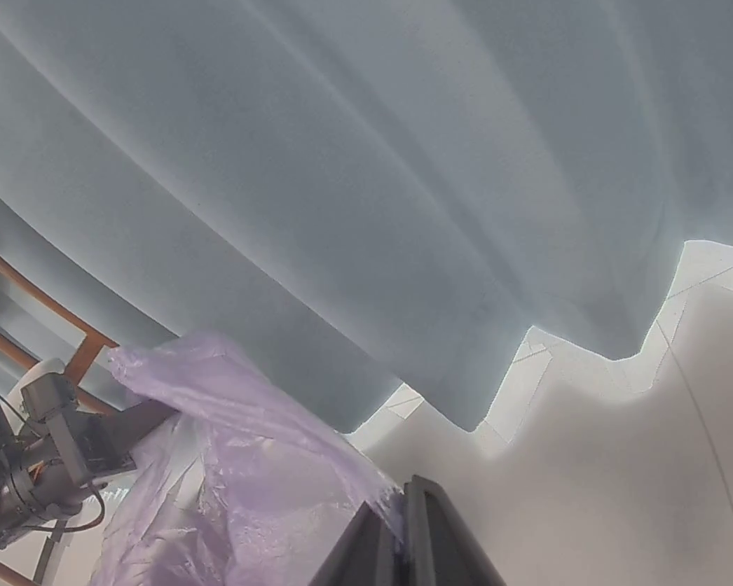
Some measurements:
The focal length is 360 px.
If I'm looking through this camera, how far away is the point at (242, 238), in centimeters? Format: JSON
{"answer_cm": 24.4}

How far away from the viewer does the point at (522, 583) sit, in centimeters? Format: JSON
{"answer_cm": 24.7}

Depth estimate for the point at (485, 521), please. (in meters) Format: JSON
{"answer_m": 0.312}

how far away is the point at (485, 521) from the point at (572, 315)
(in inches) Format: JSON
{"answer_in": 8.8}

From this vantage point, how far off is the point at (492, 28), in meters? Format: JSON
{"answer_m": 0.161}

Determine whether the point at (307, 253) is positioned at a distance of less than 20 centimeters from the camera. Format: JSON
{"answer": false}

